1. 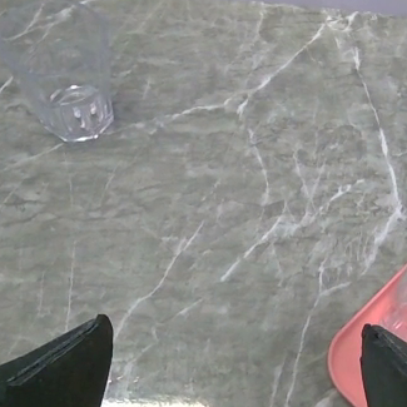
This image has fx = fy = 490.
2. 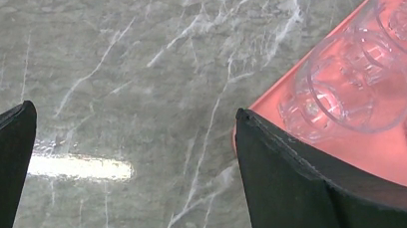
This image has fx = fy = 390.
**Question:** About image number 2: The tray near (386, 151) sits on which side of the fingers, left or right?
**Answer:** Right.

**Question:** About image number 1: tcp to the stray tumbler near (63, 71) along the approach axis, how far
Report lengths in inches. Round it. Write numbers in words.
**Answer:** Fifteen inches.

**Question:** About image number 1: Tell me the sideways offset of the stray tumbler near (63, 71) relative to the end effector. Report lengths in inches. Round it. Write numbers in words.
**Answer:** Seven inches to the left.

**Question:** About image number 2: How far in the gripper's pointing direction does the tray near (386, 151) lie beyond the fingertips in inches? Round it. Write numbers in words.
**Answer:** Four inches.

